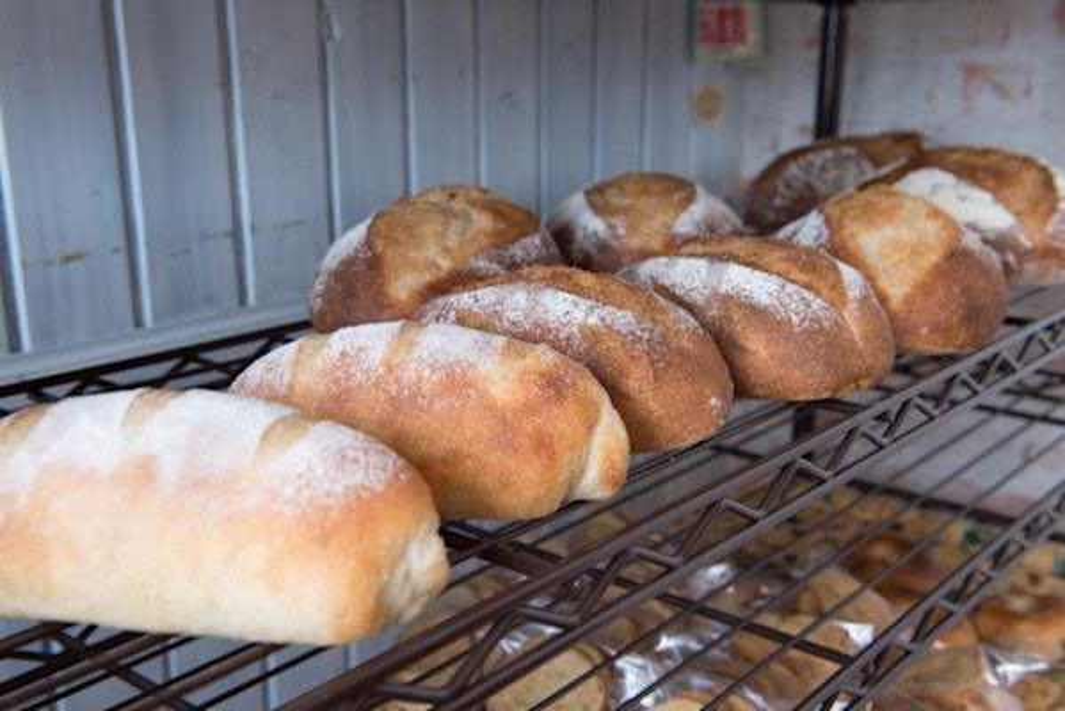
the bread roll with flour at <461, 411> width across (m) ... 0.10
